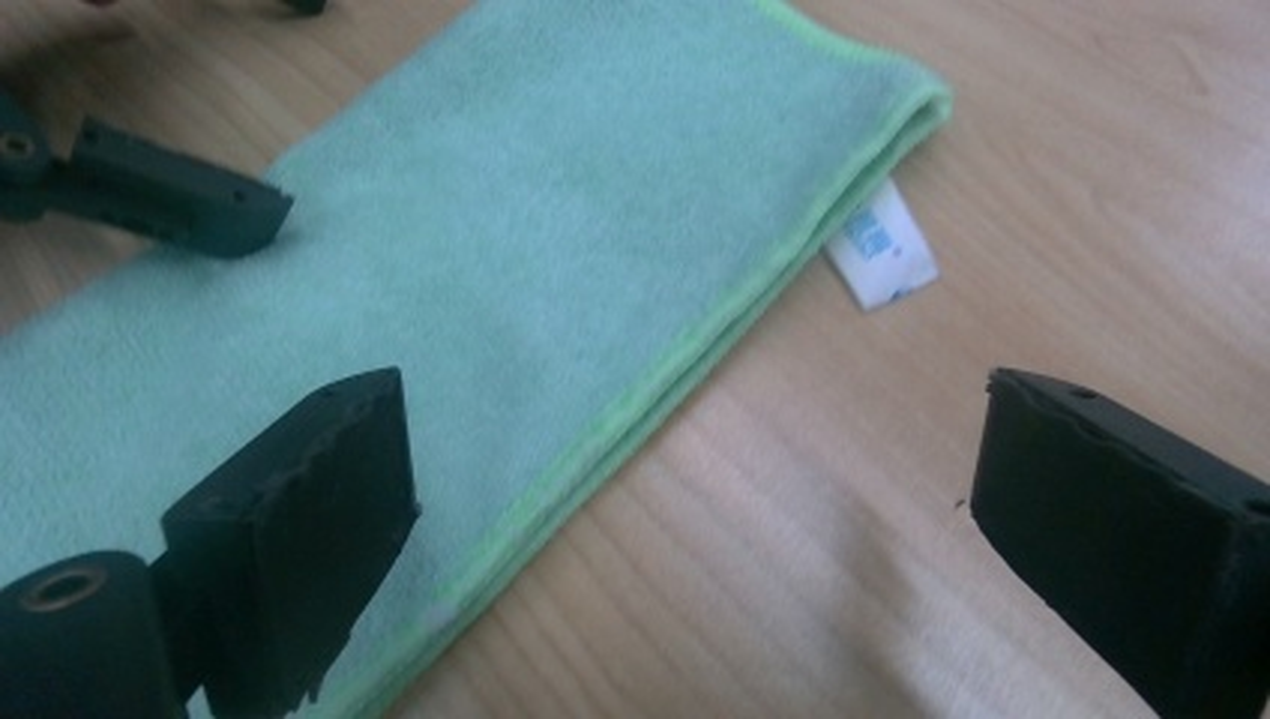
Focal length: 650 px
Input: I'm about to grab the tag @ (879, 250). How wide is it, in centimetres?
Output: Approx. 2.1 centimetres
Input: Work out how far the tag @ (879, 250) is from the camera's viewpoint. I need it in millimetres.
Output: Approx. 152 millimetres
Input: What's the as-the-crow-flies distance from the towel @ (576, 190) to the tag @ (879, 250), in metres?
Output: Approx. 0.073 metres
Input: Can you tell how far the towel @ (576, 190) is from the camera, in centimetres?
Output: Approx. 15.8 centimetres
